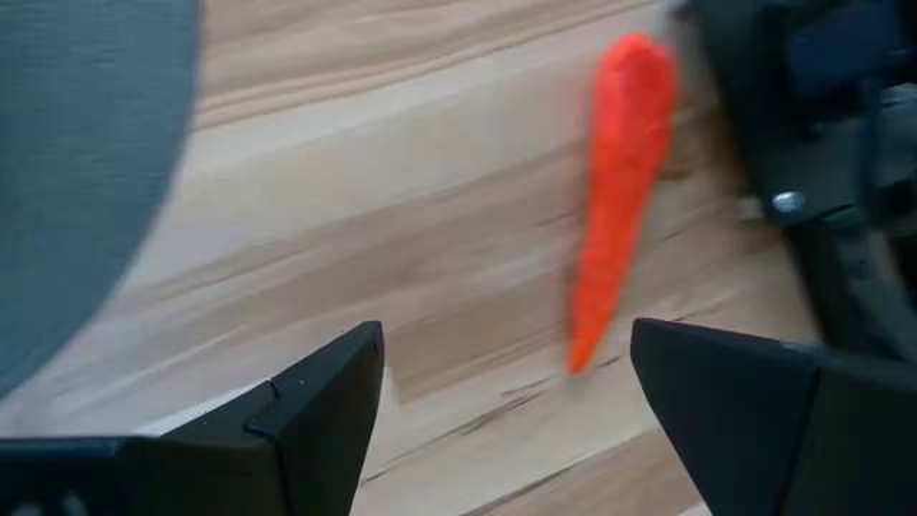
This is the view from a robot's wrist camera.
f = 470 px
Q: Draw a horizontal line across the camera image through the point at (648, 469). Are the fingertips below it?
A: No.
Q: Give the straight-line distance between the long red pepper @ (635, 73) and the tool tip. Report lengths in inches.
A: Straight-line range from the fingertips to the long red pepper @ (635, 73): 6.1 in.
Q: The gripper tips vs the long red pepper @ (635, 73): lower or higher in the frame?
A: In the frame, the gripper tips appear lower than the long red pepper @ (635, 73).
